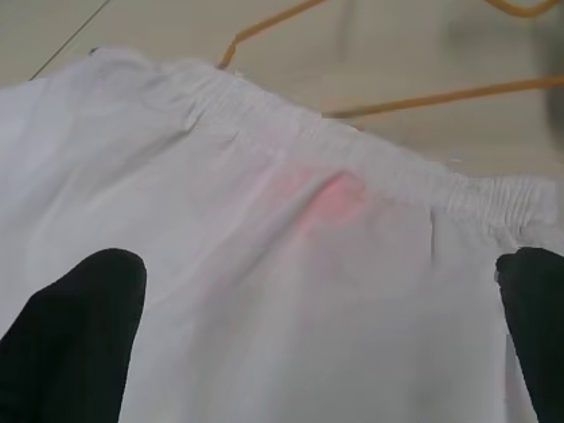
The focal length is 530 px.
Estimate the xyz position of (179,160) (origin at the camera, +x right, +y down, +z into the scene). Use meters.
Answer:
(-0.054, -0.026, 0.278)

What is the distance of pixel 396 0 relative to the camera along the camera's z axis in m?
0.387

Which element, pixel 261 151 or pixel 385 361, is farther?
pixel 261 151

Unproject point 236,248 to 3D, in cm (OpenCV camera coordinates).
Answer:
(-2.1, 1.7, 23.9)

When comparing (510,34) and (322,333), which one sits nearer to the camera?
(322,333)

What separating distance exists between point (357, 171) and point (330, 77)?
0.289 feet

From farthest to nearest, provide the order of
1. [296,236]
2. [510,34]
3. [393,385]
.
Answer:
[510,34] → [296,236] → [393,385]

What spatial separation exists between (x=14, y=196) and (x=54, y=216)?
0.032 meters

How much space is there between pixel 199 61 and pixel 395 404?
266 mm

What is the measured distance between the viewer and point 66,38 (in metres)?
0.429

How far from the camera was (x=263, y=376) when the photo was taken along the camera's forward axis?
0.648 ft

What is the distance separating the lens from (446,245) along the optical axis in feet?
0.756

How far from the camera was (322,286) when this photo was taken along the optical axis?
0.222 m

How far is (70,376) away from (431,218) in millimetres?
200

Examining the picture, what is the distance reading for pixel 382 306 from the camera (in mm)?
213

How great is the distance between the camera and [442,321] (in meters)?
0.205

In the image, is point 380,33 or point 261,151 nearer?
point 261,151

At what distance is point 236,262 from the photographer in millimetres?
234

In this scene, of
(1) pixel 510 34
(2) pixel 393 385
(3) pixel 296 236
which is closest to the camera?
(2) pixel 393 385

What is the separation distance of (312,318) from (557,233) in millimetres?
112

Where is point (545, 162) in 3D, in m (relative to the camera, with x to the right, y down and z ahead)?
(0.128, -0.024, 0.257)

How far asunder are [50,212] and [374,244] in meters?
0.165

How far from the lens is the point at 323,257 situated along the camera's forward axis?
23.2cm
